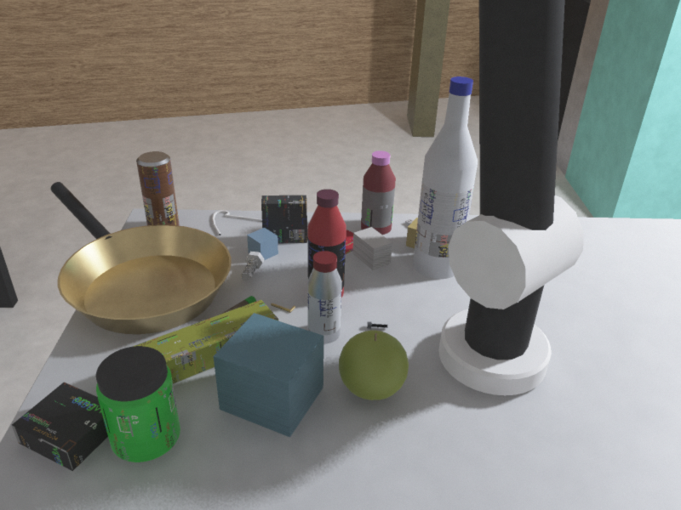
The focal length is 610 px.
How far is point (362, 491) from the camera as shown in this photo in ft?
2.077

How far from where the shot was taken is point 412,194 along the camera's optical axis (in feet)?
9.241

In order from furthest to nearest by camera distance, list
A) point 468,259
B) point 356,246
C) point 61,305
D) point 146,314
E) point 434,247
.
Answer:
point 61,305 → point 356,246 → point 434,247 → point 146,314 → point 468,259

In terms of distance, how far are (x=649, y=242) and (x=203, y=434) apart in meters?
0.816

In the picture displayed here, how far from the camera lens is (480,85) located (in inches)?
24.93

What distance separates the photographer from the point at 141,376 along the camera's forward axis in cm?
61.4

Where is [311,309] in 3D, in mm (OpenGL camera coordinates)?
(-37, -72, -799)

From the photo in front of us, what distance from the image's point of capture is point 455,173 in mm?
857

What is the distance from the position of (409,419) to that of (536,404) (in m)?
0.160

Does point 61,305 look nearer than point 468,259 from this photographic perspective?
No

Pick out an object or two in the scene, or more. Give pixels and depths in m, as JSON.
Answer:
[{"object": "box", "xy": [63, 426], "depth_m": 0.655}, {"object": "cube", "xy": [263, 243], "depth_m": 0.968}, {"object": "bottle", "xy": [324, 297], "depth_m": 0.779}]

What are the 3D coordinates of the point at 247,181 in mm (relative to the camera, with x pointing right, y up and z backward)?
(-438, 346, -2880)

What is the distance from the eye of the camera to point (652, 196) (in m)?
2.442

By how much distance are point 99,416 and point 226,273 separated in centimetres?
28.1

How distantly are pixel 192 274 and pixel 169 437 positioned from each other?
0.331 meters

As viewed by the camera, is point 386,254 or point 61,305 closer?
point 386,254

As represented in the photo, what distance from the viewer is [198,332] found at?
0.774 metres

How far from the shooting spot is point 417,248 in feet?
3.133
